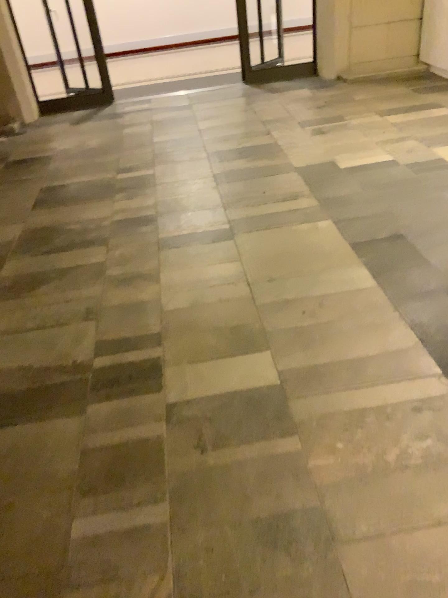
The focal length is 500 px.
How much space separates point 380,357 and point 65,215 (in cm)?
241

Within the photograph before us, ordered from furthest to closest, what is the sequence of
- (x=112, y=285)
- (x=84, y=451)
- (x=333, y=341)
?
(x=112, y=285), (x=333, y=341), (x=84, y=451)

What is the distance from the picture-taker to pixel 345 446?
1.65 metres

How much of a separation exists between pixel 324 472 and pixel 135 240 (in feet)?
6.24

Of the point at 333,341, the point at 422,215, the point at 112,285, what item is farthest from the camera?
the point at 422,215

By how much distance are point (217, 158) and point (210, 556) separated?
3224 mm

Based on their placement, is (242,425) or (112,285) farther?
(112,285)

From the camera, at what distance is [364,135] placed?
4.15 m

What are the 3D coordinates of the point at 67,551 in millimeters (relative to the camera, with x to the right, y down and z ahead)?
(-451, 751, 1452)

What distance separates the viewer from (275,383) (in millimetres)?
1927

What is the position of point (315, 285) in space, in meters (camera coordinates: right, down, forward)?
(0.45, -0.04, 2.45)

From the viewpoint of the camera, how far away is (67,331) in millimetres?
2350

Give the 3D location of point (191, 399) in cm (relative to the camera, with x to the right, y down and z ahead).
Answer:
(-12, 41, 190)

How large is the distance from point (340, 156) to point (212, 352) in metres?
2.34

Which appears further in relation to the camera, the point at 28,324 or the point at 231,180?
the point at 231,180

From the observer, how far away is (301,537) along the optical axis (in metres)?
1.41

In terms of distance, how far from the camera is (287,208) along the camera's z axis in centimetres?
319

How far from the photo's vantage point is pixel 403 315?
2.18m

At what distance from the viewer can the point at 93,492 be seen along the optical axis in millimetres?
1608

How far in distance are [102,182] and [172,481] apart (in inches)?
112

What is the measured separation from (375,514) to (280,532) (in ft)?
0.93

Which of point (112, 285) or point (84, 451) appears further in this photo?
point (112, 285)

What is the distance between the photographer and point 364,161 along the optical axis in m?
3.69
